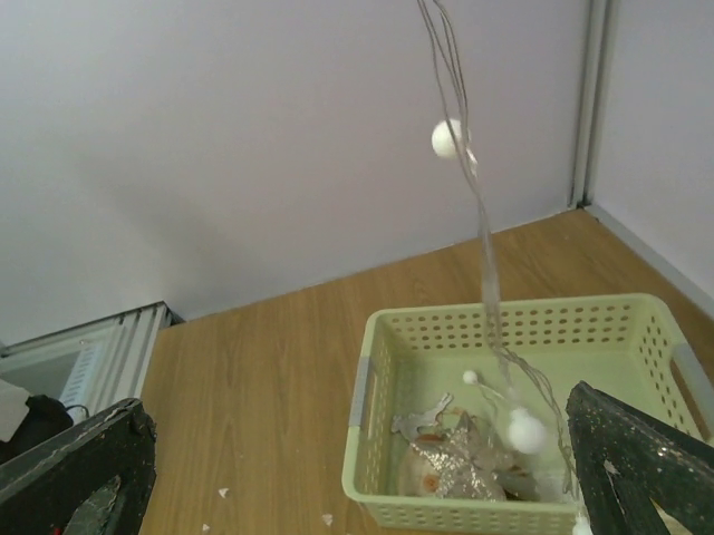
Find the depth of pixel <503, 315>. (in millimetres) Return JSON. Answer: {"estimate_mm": 468}
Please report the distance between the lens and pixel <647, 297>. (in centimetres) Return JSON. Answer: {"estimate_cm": 42.4}
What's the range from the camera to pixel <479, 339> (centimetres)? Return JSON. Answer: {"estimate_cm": 49.4}
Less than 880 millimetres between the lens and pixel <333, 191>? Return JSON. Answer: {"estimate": true}
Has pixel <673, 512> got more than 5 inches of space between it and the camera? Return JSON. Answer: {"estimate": false}
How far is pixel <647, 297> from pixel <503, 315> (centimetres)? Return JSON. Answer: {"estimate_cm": 13.7}
